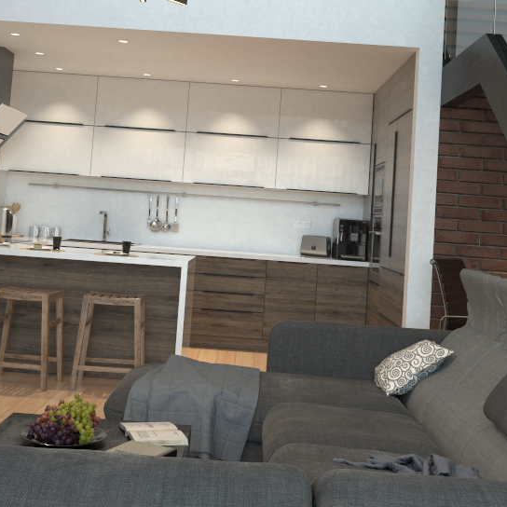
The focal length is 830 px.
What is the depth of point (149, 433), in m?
3.025
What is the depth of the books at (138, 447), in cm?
271.5
